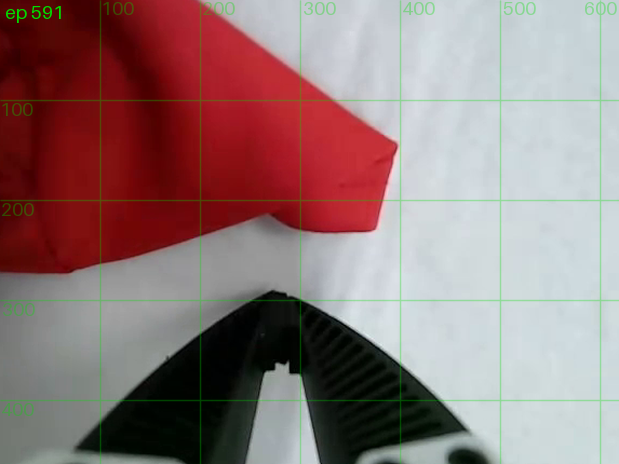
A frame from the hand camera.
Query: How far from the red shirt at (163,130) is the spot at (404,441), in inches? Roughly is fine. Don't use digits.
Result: three inches
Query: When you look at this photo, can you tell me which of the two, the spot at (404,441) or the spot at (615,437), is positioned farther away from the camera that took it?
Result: the spot at (615,437)
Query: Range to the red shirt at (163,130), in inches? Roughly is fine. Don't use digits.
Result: five inches
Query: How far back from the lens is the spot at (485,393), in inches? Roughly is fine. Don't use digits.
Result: five inches
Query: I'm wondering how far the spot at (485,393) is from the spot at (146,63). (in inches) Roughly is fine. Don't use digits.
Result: five inches
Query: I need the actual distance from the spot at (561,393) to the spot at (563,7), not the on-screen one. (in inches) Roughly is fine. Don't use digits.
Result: four inches
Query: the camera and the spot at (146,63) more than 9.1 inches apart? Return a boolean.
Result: false
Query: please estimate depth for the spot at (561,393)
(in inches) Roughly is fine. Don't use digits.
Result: five inches
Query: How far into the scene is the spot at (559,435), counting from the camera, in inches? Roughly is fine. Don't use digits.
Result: five inches
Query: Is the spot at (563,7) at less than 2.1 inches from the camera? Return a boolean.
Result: false
